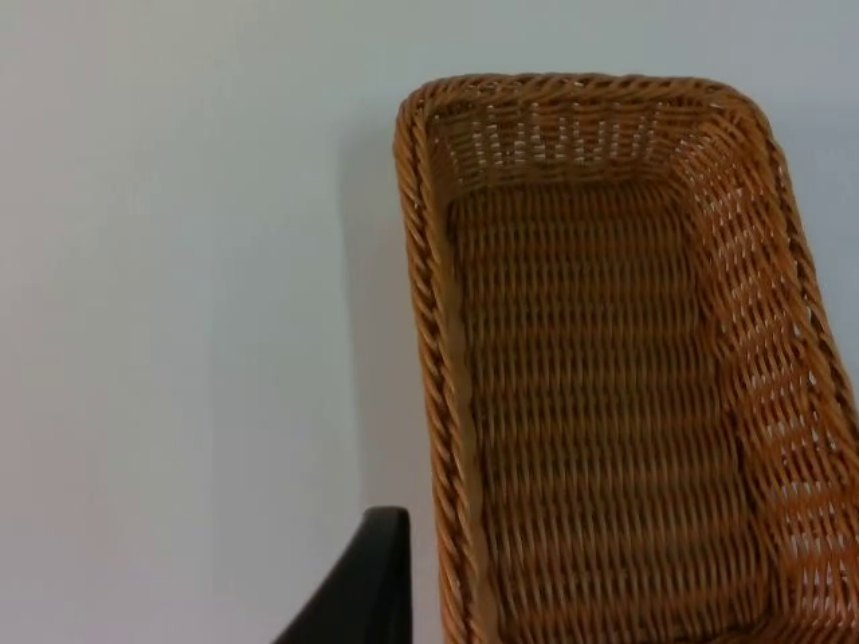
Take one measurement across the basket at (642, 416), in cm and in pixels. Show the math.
Physical size ≈ 18.8 cm
Edge pixels: (425, 382), (832, 341)
Size in the image = √((832 − 425)² + (382 − 341)²) = 409 px
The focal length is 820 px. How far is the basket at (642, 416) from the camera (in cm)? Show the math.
Depth = focal length × physical size / size in the image = 820 × 18.8 / 409 = 37.7 cm
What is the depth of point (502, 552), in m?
0.365
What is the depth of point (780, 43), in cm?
54.2
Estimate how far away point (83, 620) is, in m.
0.341
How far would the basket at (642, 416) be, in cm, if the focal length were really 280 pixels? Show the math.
Depth = focal length × physical size / size in the image = 280 × 18.8 / 409 = 12.9 cm
